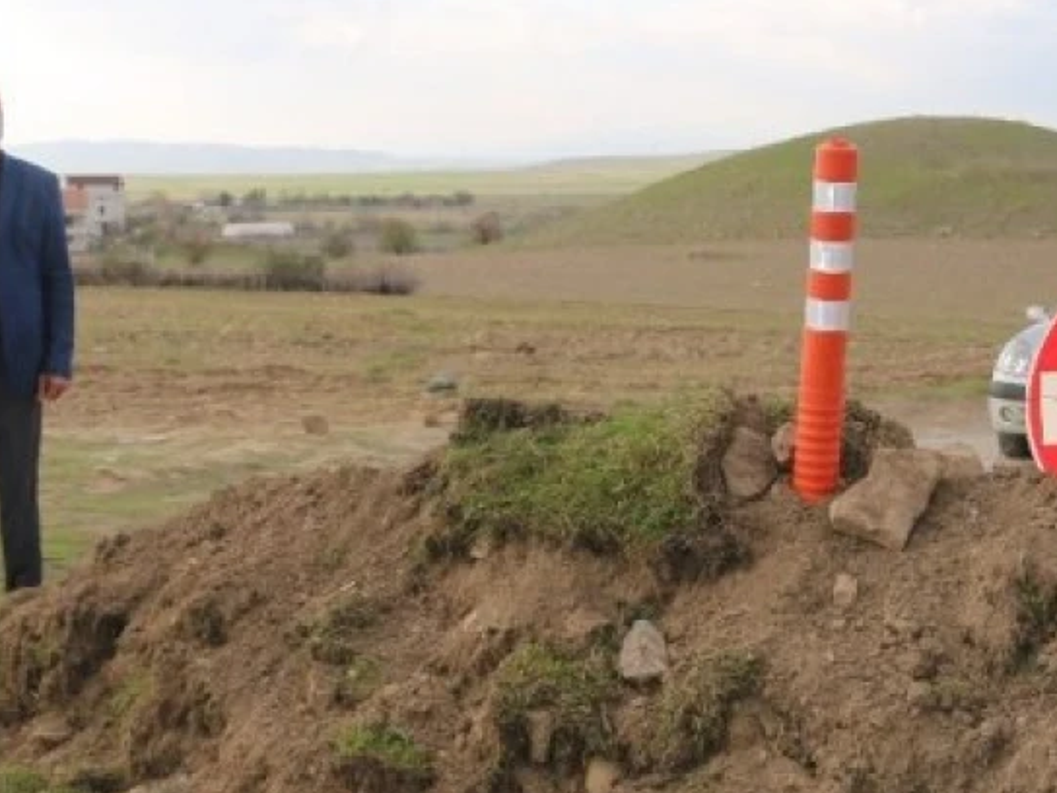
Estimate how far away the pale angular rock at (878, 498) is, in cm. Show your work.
Edge pixels: (913, 448), (859, 540)
Real span ≈ 29.3 cm
Span in pixels = √((913 - 859)² + (540 - 448)²) = 107 px
Focal length ≈ 1610 px
Depth = focal length × real span / span in pixels = 1610 × 29.3 / 107 = 440.9 cm
